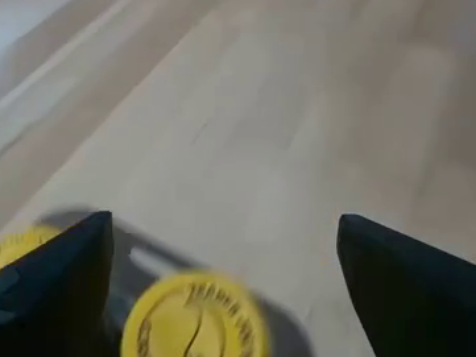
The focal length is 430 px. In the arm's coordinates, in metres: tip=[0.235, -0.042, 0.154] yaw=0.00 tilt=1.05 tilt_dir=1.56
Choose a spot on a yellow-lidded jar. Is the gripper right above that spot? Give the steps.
Yellow-lidded jar: at (194, 345)
Spot straight below the gripper: (202, 309)
Error right in the image: about -0.003 m
Error up in the image: about -0.013 m
Image right, in the arm's axes = (cos(yaw), sin(yaw)) = (cos(0.00), sin(0.00)) = (1.000, 0.000)
Image up, in the arm's axes = (-sin(yaw), cos(yaw)) = (0.000, 1.000)
Move = error right * image right + error up * image up = -0.003 * (1.000, 0.000) + (-0.013) * (0.000, 1.000) = (-0.003, -0.013) m
New position = tip + move = (0.235, -0.042) + (-0.003, -0.013) = (0.232, -0.055) m
Distance to move = sqrt((-0.003)^2 + (-0.013)^2) = 0.013 m
Lined up (within 0.02 m)? 0.013 < 0.02, so yes
